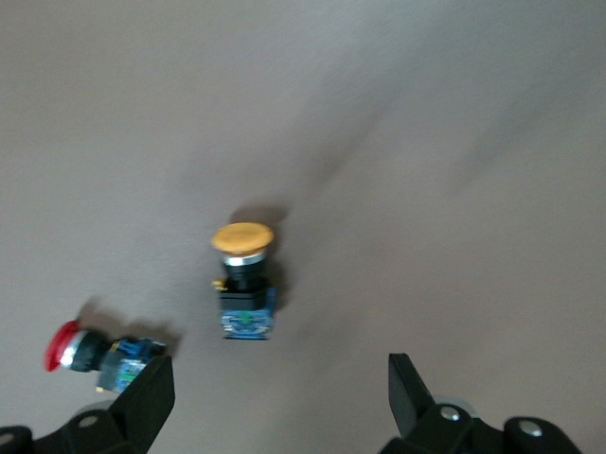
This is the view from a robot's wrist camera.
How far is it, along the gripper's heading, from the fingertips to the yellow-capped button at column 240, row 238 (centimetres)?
The yellow-capped button at column 240, row 238: 8cm.

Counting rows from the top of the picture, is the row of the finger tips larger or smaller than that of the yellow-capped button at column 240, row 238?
The row number is larger for the finger tips.

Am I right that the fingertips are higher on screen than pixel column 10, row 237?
No.

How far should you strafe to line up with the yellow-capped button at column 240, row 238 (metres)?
Best guess: 0.03m to the left.

